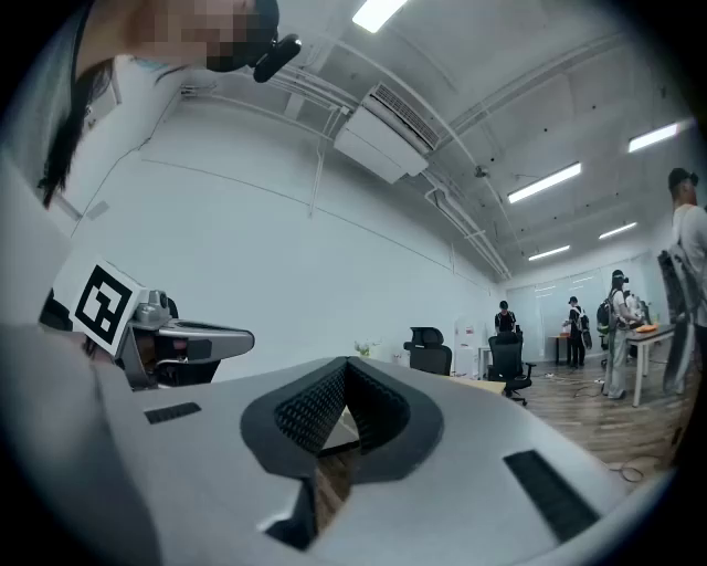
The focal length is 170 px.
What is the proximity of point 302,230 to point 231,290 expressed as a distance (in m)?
0.712

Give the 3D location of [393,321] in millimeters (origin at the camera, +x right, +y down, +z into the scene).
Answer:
(431, 438, 1644)

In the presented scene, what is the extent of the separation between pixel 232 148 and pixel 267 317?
1.560 metres

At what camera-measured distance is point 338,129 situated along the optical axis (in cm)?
154.7

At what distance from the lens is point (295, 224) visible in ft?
4.276

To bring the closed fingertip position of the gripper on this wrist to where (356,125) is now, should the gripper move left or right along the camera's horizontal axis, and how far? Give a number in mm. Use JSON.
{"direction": "right", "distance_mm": 51}

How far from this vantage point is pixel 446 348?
116.5 cm

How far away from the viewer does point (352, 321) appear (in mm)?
1386

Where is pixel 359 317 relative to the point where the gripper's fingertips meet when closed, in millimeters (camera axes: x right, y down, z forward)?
(76, 293, 1325)

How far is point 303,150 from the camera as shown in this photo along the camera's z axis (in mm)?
1521

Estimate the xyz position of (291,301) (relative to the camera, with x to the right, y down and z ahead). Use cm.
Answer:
(-43.6, 16.5, 115.3)

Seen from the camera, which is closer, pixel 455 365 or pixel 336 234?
pixel 336 234

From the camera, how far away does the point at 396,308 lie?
5.578ft

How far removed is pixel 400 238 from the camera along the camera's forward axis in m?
2.029

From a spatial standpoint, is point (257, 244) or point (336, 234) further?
point (336, 234)

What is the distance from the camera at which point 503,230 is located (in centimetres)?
351.4

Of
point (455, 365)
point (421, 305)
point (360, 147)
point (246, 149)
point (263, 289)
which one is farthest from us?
point (455, 365)

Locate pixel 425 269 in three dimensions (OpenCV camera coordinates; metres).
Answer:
(1.030, -0.127, 2.198)

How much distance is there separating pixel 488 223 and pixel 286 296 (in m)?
4.694

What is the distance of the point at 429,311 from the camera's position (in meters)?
2.030

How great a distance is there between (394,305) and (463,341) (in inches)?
59.70

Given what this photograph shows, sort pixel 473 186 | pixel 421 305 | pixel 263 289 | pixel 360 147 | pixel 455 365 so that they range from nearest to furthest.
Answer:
pixel 263 289, pixel 360 147, pixel 421 305, pixel 455 365, pixel 473 186

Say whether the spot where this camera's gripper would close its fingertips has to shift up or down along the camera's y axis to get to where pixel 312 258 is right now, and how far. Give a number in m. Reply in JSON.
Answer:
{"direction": "up", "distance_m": 0.216}

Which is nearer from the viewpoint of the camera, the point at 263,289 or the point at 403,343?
the point at 263,289

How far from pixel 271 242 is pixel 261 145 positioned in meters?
1.094

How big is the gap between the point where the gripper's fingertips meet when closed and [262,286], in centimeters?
113.6

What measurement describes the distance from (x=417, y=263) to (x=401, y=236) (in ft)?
1.367
